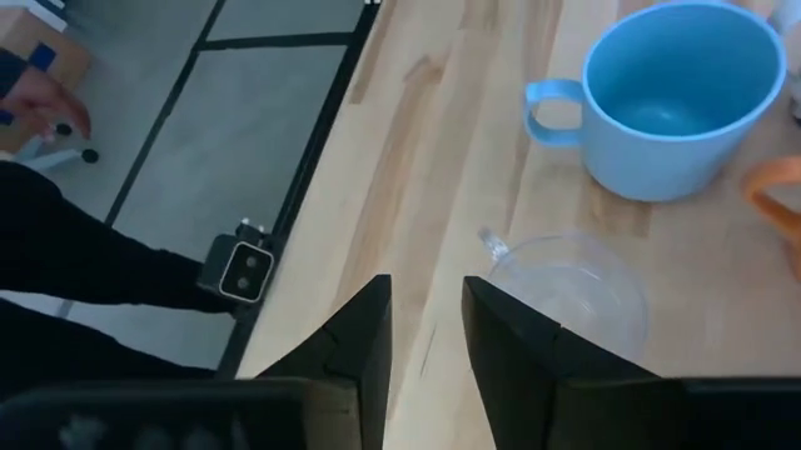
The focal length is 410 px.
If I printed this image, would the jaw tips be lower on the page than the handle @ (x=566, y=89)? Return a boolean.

true

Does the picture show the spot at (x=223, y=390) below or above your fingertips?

below

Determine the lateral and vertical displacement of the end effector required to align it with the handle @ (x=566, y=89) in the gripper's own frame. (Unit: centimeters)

right 8.5 cm / up 4.7 cm

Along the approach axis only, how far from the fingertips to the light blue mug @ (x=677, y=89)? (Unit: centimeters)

17.2 cm

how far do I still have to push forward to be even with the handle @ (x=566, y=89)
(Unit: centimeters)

15.1 cm

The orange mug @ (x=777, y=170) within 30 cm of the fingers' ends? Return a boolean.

true

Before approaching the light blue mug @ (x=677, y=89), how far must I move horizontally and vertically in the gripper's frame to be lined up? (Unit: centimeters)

right 16.4 cm / up 4.6 cm

